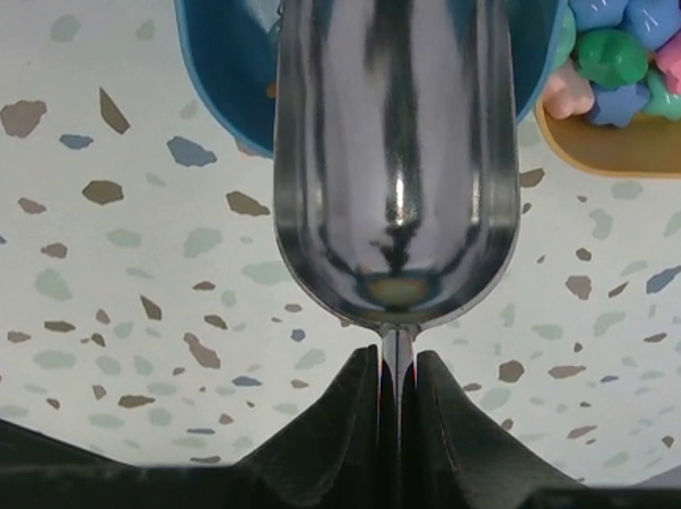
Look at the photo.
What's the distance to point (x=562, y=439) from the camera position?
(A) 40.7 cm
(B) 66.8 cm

A

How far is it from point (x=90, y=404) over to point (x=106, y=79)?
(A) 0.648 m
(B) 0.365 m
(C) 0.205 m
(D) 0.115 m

C

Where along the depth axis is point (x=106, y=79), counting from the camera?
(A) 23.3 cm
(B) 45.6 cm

A

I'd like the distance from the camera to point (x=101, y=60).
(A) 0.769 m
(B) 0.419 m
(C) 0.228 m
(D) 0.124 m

C

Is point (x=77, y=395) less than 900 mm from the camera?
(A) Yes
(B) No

A

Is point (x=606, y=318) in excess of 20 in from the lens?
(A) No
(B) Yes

A

